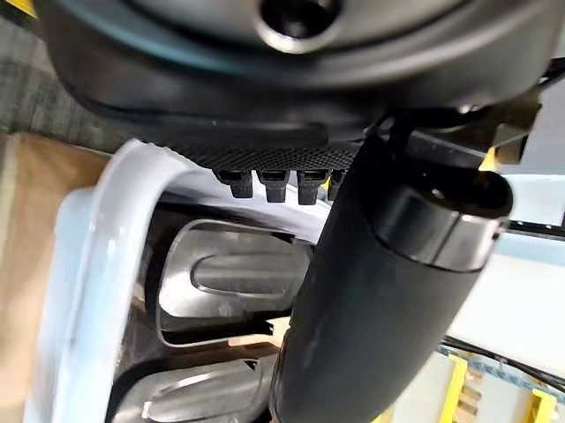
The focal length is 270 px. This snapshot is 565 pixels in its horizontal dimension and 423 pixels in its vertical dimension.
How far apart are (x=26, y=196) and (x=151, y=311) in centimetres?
30.0

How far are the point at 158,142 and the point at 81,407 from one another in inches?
9.27

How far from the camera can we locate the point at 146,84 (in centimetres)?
4.9

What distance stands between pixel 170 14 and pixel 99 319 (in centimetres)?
21.7

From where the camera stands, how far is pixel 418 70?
4.4 centimetres

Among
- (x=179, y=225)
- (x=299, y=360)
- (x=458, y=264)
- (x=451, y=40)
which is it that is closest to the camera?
(x=451, y=40)

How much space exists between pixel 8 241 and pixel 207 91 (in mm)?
540

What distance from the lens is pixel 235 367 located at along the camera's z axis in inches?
14.77

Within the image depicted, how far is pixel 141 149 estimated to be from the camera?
19.1cm

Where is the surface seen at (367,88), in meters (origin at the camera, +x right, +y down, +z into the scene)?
(0.013, -0.023, 0.047)

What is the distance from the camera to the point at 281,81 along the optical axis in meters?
0.047

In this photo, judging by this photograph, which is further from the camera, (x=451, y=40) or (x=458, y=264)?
(x=458, y=264)

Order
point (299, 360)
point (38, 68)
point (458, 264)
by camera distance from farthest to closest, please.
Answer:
point (38, 68), point (299, 360), point (458, 264)

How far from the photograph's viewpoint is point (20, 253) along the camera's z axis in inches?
15.46

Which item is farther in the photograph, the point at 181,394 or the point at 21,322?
the point at 21,322

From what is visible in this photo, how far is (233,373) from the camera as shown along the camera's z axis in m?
0.373

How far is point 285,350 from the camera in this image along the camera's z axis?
95 millimetres

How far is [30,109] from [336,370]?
66.0 centimetres

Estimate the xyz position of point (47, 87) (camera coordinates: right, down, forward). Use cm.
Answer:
(-44.6, -24.1, 47.5)

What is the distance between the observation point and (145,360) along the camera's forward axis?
305 millimetres

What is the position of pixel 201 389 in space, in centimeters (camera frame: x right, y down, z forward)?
(-12.1, 21.5, 34.3)

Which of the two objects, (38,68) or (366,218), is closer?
(366,218)

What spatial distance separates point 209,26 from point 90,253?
0.206 meters
